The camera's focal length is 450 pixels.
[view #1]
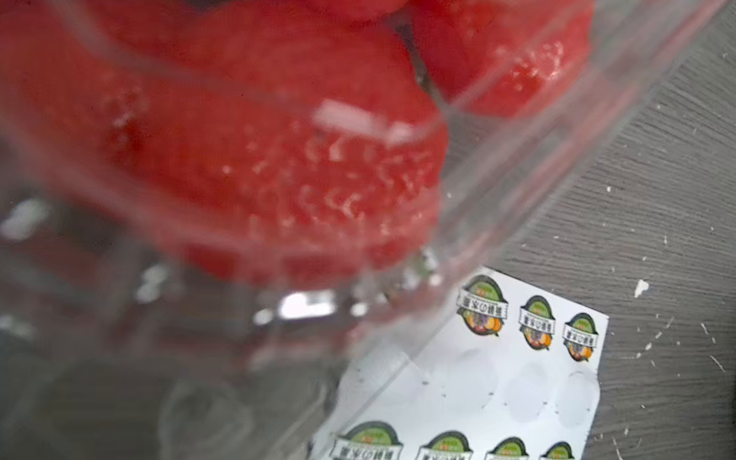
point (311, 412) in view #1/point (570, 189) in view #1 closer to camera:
point (311, 412) in view #1
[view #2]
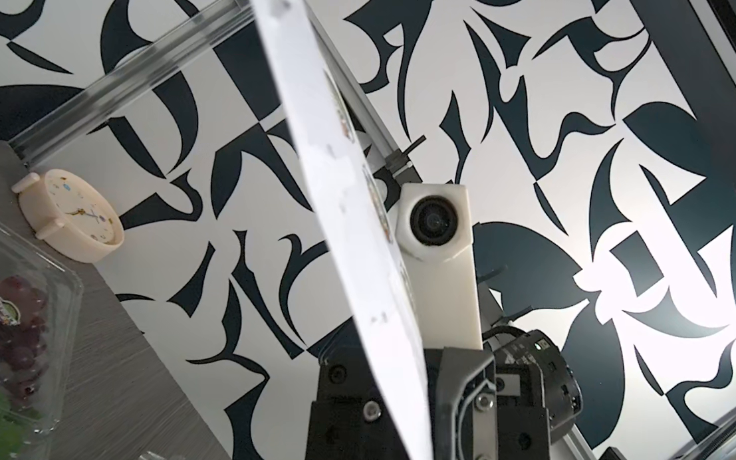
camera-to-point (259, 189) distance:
760 millimeters
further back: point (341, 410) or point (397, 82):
point (397, 82)
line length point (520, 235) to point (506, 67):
266 millimeters
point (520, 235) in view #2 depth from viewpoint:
731 millimeters
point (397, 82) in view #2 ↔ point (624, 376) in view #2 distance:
612 millimeters
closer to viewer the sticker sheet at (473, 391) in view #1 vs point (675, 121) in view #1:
the sticker sheet at (473, 391) in view #1
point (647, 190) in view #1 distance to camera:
189 millimeters
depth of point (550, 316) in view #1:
163 millimeters
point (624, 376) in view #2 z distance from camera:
715 millimeters
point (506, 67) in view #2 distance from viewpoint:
740 millimeters
